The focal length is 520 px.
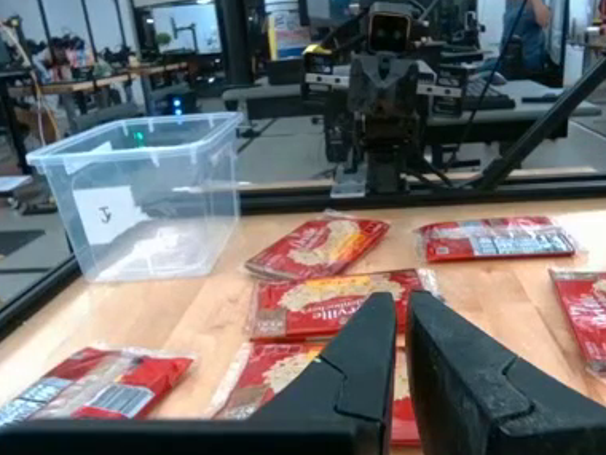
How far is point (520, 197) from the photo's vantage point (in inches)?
27.99

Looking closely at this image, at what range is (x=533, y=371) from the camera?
0.220ft

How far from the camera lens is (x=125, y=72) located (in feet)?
15.91

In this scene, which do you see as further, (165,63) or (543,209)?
(165,63)

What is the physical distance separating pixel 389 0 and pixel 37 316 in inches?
20.30

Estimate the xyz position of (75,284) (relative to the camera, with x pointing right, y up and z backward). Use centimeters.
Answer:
(-25.0, -6.4, -59.7)

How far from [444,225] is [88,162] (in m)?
0.40

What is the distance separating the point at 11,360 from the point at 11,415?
10.5 centimetres

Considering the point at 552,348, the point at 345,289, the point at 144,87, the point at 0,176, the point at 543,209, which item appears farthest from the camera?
the point at 144,87

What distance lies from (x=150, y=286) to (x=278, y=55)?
0.88 m

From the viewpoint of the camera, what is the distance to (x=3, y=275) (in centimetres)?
292.9

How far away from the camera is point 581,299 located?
0.42 meters

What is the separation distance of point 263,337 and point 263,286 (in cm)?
8.9

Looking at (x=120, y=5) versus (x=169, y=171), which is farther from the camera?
(x=120, y=5)

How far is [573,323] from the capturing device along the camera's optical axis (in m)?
0.39

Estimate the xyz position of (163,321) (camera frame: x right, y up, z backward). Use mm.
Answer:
(-129, -89, -499)

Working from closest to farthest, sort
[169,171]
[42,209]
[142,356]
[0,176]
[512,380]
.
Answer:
[512,380] → [142,356] → [169,171] → [42,209] → [0,176]

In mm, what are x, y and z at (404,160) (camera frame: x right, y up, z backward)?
(149, 98, -746)

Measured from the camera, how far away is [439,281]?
1.669 ft

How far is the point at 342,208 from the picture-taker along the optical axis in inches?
29.61

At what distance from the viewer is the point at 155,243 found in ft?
1.88

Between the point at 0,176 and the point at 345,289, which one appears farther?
the point at 0,176

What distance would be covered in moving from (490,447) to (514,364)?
0.01m
